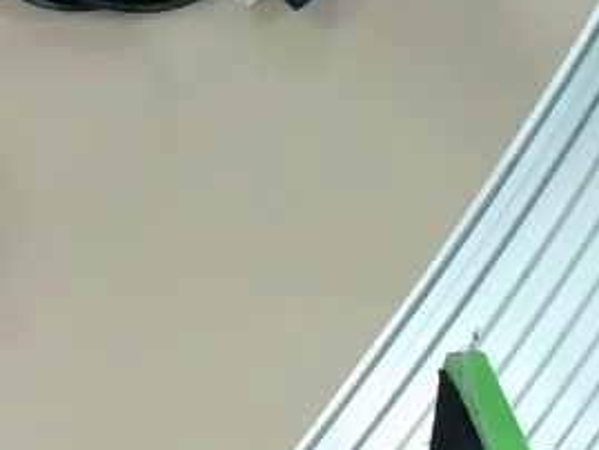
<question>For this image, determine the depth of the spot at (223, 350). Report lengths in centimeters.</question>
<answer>~39.1 centimeters</answer>
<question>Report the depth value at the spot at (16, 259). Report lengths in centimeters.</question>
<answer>~36.1 centimeters</answer>
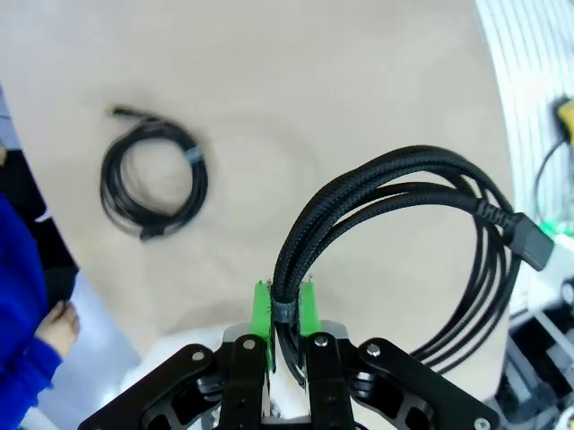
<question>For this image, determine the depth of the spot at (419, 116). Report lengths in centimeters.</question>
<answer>~32.5 centimeters</answer>
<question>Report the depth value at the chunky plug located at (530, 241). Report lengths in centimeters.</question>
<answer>~12.6 centimeters</answer>
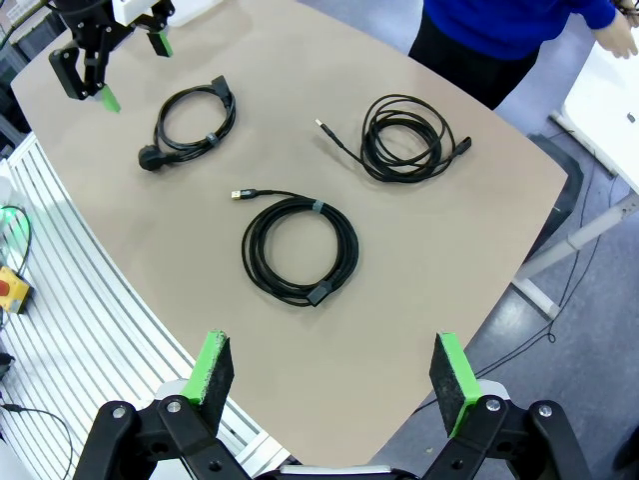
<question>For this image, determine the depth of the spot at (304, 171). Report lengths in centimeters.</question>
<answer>~51.2 centimeters</answer>
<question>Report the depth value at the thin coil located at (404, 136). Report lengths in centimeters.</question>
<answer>~52.7 centimeters</answer>
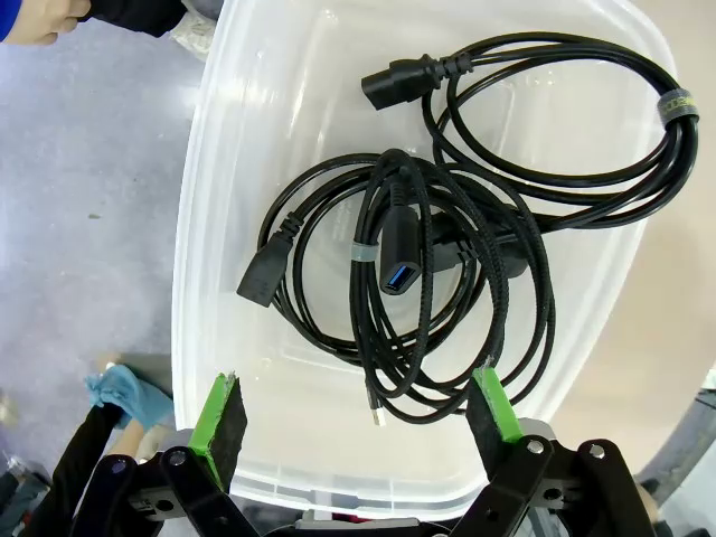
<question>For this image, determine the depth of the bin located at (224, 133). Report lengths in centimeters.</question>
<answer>~16.0 centimeters</answer>
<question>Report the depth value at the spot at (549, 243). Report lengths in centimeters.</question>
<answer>~23.7 centimeters</answer>
